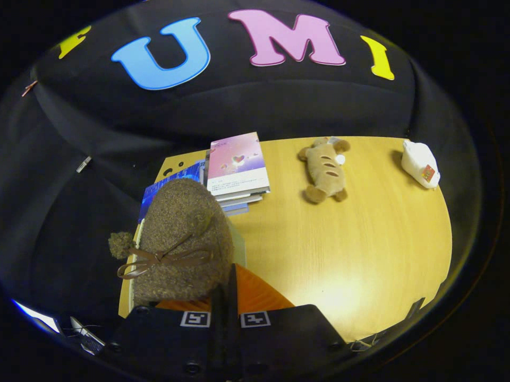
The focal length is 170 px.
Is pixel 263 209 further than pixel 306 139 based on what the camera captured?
No

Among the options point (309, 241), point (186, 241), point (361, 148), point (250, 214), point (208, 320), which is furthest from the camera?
point (361, 148)

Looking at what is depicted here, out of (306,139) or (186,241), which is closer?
(186,241)

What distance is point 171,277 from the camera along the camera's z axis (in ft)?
0.317

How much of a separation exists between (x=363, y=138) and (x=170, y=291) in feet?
2.581

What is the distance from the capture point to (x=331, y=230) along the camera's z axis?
1.320 feet

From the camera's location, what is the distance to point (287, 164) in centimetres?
56.4

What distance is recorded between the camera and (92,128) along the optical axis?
490 millimetres

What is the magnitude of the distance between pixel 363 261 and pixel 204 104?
0.734m

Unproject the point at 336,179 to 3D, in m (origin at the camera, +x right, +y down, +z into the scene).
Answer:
(0.217, -0.036, 0.426)

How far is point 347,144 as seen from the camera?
0.465 metres

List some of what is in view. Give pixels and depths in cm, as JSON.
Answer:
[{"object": "table", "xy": [361, 239], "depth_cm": 36.7}]

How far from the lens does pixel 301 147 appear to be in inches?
23.89

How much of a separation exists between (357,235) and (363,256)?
6.5 cm

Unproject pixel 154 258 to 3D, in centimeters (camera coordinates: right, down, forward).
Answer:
(-7.4, 5.9, 10.5)

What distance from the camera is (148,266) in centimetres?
10.0

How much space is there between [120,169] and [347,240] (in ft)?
3.391

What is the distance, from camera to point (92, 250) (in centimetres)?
50.7
